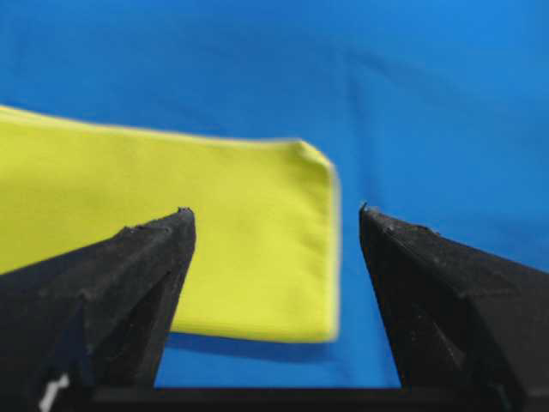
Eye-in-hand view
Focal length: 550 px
Work out whether point <373, 133> or point <263, 358> is the more distant one.
A. point <263, 358> B. point <373, 133>
B
Work out whether point <328, 395> or point <534, 122> is the more distant one.
A. point <328, 395> B. point <534, 122>
B
Work out whether point <51, 252> or point <493, 200> is the more distant one.
A. point <51, 252> B. point <493, 200>
B
distance camera point <202, 298>
A. 11.0 cm B. 34.0 cm C. 6.3 cm D. 19.4 cm
B
Distance from point <493, 200> to point <328, 395>?
A. 67.7 cm B. 37.2 cm
B
